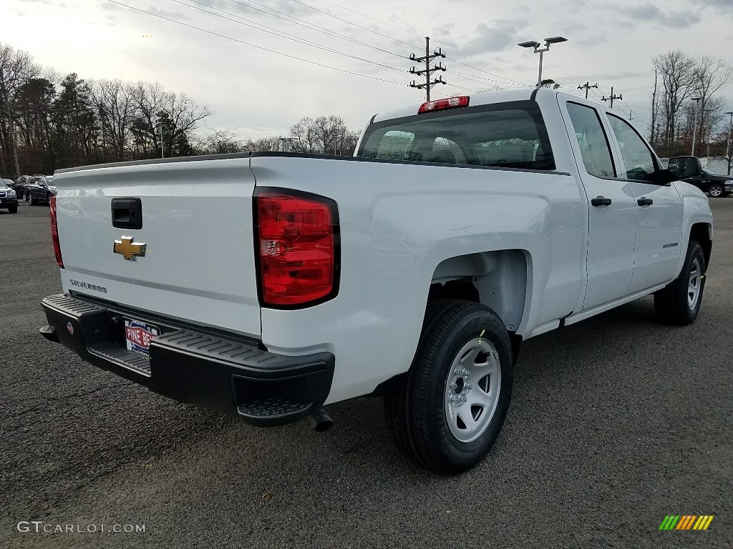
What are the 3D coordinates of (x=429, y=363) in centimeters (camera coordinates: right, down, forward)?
(28, 40, 243)

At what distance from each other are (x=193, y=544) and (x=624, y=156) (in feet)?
12.7

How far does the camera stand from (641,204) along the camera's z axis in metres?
4.10

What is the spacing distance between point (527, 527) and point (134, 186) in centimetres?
224

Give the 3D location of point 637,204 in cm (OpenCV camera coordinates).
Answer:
(201, -52, 406)

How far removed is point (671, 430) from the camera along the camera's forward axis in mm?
3154

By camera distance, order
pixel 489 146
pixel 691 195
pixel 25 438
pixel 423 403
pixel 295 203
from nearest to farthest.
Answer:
pixel 295 203 < pixel 423 403 < pixel 25 438 < pixel 489 146 < pixel 691 195

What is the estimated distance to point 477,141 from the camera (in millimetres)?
3764

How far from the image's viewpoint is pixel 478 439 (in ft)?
9.09

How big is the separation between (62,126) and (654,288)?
230 ft

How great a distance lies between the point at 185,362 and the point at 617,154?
137 inches

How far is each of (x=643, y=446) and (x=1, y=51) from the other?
71766mm

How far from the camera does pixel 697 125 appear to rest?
64.1m

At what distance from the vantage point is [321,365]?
78.4 inches

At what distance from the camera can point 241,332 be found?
6.90 ft

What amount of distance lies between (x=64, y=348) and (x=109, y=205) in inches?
104

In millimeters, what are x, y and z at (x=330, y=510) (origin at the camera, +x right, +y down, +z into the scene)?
(-159, 1039, 2414)

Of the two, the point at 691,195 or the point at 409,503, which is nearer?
the point at 409,503

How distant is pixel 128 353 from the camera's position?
260 cm

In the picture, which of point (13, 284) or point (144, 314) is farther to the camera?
point (13, 284)

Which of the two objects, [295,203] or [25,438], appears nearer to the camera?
[295,203]

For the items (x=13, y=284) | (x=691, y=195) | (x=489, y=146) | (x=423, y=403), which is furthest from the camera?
(x=13, y=284)

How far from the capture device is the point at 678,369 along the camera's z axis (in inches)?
164
